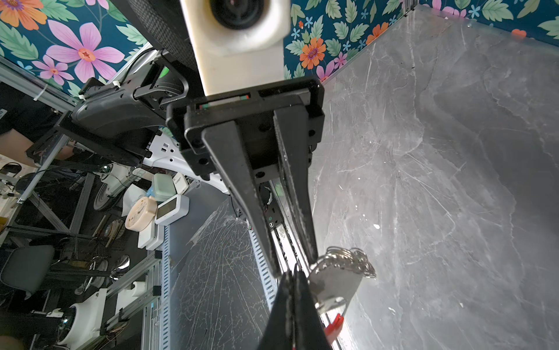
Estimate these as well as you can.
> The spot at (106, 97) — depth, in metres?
0.247 metres.
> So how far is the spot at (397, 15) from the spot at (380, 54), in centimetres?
21.7 centimetres.
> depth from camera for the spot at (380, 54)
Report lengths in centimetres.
65.2 centimetres.
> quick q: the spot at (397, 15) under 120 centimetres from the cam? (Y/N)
Y.
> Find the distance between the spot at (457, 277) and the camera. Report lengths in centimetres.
35.3 centimetres.
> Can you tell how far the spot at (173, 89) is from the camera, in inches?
8.0 inches.
